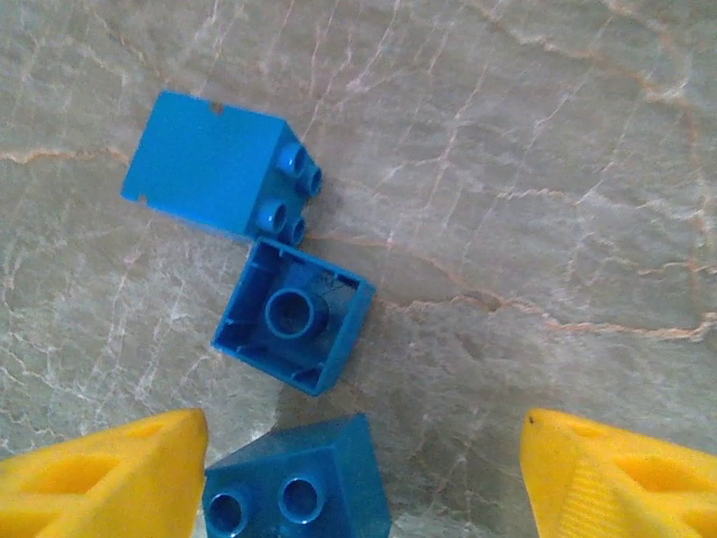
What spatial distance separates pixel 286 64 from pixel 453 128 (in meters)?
0.06

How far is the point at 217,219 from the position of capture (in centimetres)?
11.0

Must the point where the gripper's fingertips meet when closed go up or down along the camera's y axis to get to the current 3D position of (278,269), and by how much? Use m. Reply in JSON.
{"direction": "up", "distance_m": 0.034}

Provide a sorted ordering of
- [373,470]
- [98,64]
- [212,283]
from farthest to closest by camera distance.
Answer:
[98,64]
[212,283]
[373,470]

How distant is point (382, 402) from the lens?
0.416 feet

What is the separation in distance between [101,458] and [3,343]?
0.12 m

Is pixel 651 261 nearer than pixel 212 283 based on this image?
Yes

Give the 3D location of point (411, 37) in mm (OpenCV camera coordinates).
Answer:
(16, -75, 143)

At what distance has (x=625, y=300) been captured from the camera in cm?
12.0

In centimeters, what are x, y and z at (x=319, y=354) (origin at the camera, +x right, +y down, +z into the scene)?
(-1.3, 2.6, 12.7)

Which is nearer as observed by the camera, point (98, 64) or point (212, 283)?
point (212, 283)

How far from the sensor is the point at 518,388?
0.12m

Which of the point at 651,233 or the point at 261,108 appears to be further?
the point at 261,108

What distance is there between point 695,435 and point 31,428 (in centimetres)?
19.9

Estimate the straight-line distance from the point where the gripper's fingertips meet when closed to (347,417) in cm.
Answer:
3.1

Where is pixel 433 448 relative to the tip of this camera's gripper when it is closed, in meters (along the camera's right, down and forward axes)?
(0.019, 0.016, 0.029)

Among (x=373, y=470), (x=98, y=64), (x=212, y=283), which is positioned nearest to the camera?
(x=373, y=470)

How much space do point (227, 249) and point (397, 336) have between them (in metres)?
0.06

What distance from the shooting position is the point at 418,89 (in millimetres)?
140

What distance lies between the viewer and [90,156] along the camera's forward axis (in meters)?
0.16

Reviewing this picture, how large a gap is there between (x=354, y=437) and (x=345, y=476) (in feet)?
0.05

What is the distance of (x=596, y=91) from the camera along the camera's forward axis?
130 millimetres

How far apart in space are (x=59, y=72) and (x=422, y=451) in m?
0.19

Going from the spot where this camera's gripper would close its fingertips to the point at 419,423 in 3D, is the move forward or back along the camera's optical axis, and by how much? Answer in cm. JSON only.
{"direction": "forward", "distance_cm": 3.1}

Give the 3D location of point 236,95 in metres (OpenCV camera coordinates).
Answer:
(-0.044, -0.059, 0.151)

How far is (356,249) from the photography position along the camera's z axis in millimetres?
135

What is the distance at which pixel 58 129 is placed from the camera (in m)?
0.16
